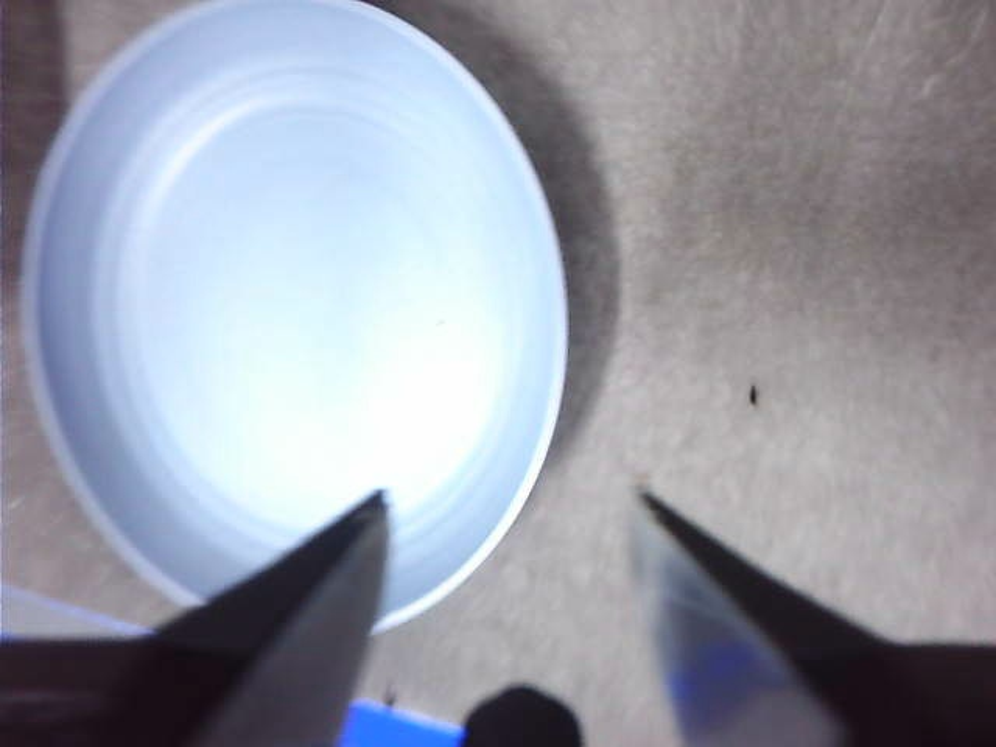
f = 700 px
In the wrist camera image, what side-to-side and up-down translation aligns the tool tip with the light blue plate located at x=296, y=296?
0.075 metres to the left, then 0.008 metres up.
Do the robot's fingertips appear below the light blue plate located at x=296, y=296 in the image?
Yes.
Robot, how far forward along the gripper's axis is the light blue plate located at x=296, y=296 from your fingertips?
Approx. 0.134 metres.
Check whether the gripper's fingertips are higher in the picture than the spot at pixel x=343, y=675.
Yes.
